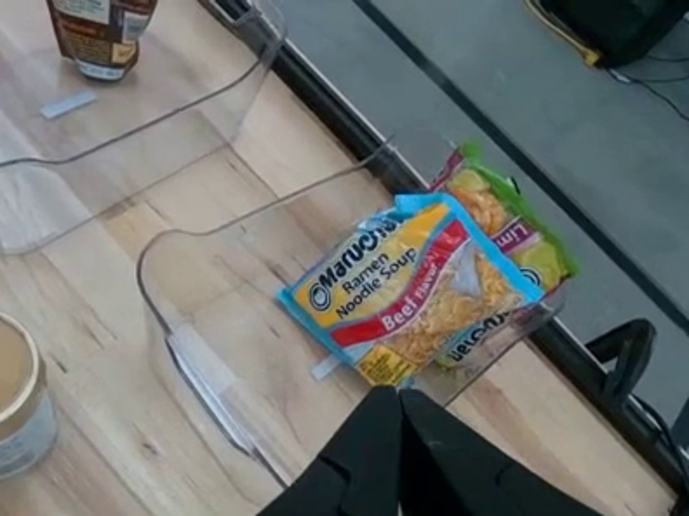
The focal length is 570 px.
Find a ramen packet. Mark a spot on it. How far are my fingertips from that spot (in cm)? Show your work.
Where the fingertips would meet: at (400, 411), depth: about 10.9 cm
Ramen packet: at (418, 278), depth: about 36.8 cm
Forward = object depth - fingertip depth = 36.8 - 10.9 = 25.9 cm
Right of the fingertips: about 3.7 cm
Down from the fingertips: about -4.2 cm
Distance = sqrt(forward^2 + right^2 + down^2) = sqrt(25.9^2 + 3.7^2 + (-4.2)^2) = 26.5 cm
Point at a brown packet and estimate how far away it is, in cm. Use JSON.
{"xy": [100, 26], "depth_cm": 41.5}
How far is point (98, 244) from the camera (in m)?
0.395
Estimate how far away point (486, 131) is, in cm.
208.2
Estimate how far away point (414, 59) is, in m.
2.133
